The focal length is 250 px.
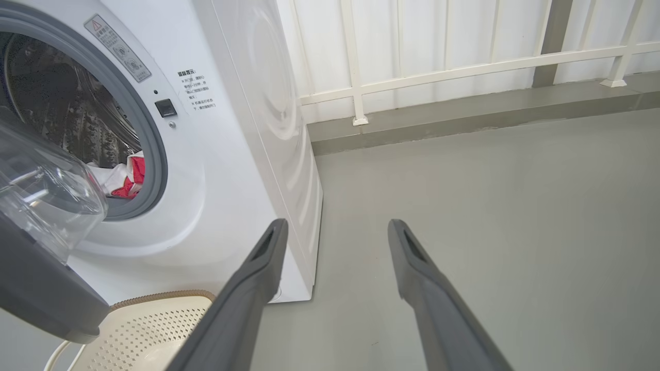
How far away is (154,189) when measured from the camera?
1.358ft

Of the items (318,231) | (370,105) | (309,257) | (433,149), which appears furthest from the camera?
(370,105)

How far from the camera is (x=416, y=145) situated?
3.519 ft

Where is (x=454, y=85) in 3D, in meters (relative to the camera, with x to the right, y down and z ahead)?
(0.602, -0.483, 1.204)

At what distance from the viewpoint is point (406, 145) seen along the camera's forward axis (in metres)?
1.09

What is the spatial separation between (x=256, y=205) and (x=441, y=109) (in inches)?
41.89

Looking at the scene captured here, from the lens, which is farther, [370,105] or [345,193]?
[370,105]

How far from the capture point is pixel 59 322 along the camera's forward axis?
8.05 inches

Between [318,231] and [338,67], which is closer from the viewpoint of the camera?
[318,231]

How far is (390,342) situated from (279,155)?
1.347 ft

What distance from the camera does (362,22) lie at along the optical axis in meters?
1.00

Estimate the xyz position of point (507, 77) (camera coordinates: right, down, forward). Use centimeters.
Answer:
(83.7, -51.1, 116.0)

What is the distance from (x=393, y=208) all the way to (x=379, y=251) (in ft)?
0.57

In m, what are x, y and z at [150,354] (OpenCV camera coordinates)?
(-0.392, 0.370, 0.537)

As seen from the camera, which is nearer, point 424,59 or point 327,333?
point 327,333

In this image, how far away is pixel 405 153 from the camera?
3.398 ft

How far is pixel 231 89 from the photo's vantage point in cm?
32.0

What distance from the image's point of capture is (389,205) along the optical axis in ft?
2.62

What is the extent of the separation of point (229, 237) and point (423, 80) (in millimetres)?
1032

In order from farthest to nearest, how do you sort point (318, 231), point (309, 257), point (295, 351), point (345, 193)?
point (345, 193) → point (318, 231) → point (309, 257) → point (295, 351)

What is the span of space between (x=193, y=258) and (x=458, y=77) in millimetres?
1191

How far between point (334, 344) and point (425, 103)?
1.15 meters

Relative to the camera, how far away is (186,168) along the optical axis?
38.8 cm
